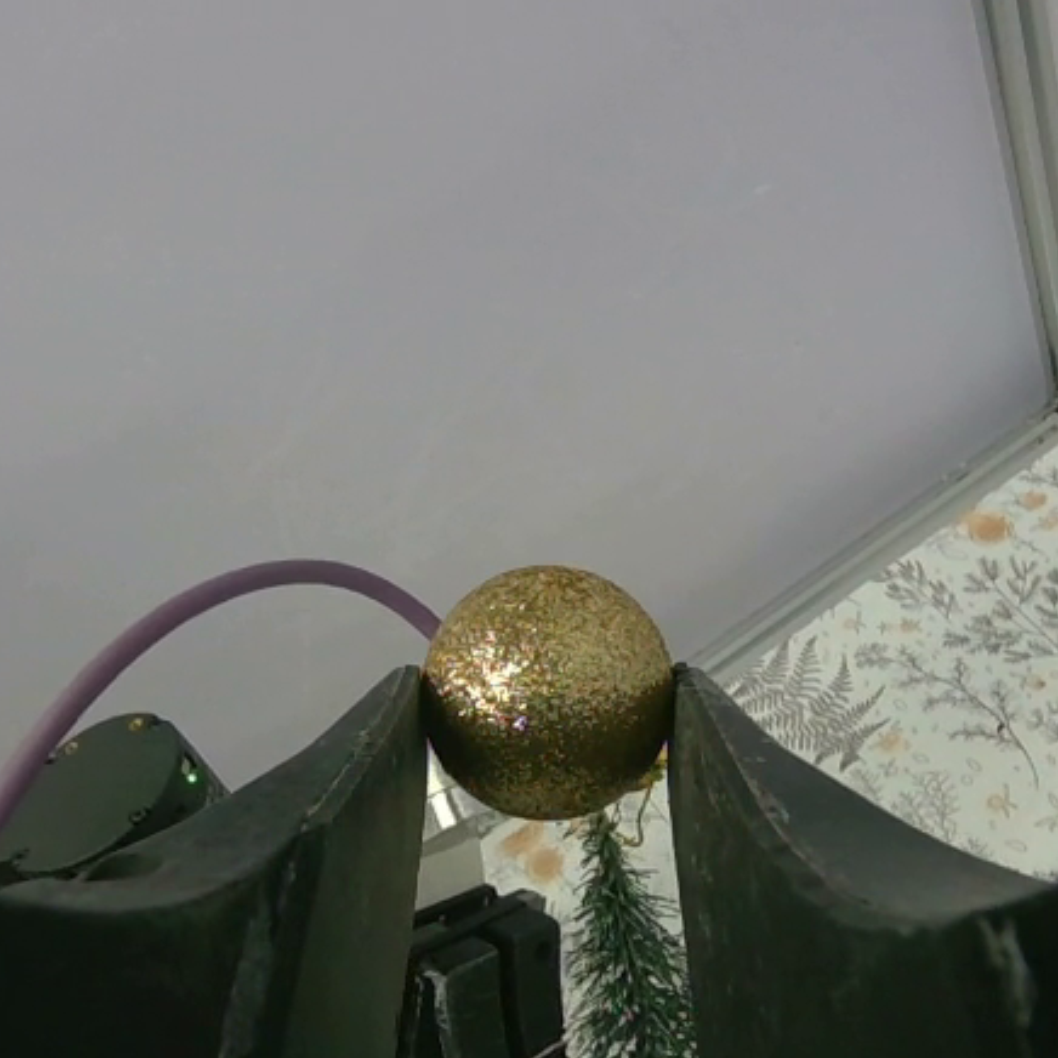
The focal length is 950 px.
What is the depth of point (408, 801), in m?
0.090
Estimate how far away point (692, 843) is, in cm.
8.0
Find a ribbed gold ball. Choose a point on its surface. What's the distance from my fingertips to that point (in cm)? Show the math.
Where the fingertips would meet: at (541, 695), depth ≈ 14.9 cm
Ribbed gold ball: at (547, 704), depth ≈ 12.8 cm
Ahead = object depth - fingertip depth = 12.8 - 14.9 = -2.1 cm
Right of the fingertips ≈ 0.1 cm
Down from the fingertips ≈ -0.1 cm
Total distance = √(ahead² + right² + down²) = √((-2.1)² + 0.1² + (-0.1)²) = 2.1 cm
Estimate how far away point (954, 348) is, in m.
0.742
